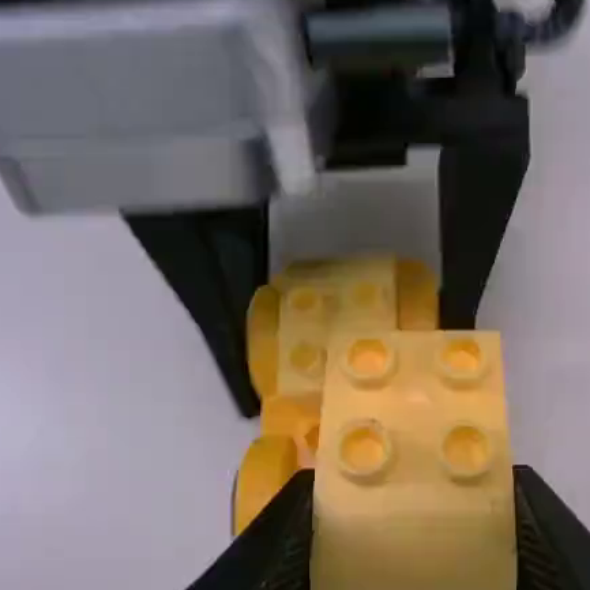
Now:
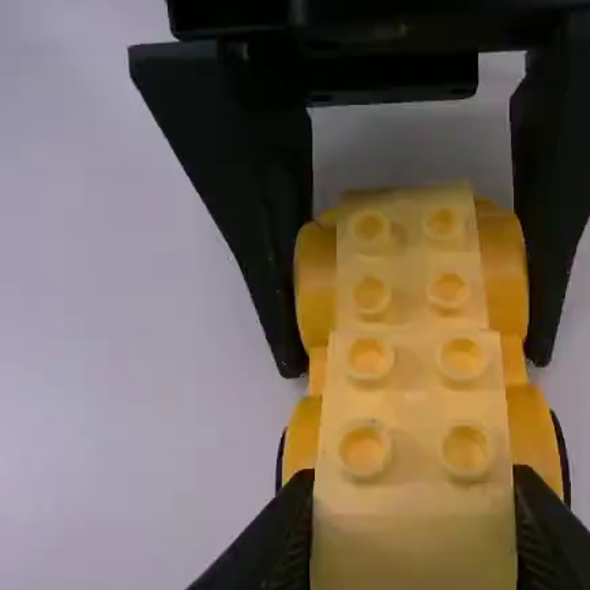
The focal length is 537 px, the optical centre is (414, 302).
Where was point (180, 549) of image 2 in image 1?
[96, 538]
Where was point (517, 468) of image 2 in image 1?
on the gripper
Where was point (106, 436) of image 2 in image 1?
[48, 440]
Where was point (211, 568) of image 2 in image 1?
on the gripper
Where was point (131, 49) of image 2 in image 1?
moved
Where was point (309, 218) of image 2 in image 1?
moved
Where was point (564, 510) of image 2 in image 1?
on the gripper
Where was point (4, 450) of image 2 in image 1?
out of view
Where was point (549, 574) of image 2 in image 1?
on the gripper
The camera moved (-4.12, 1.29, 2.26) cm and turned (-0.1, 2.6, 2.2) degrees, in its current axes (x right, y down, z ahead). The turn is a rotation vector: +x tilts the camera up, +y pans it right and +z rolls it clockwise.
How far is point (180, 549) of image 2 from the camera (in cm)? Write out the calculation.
In image 1: (96, 538)
Lens distortion: small
With the camera's turn undone = (96, 538) rotated by (0.1, -2.6, -2.2) degrees = (72, 556)
Disparity in x = 72 − 180 = -108 px
Pixels from centre = 72 − 414 = -342 px
Depth = (focal length × move right − pixels from centre × move ahead) / disparity = (537 × (-4.12) − (-342) × 2.26) / (-108) = (-2212.44 − (-772.92)) / (-108) = -1439.52 / (-108) = 13.3 cm
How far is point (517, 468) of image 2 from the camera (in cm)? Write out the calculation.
In image 1: it moves with the camera, so can't triangulate
Estimated depth ≈ 8.9 cm
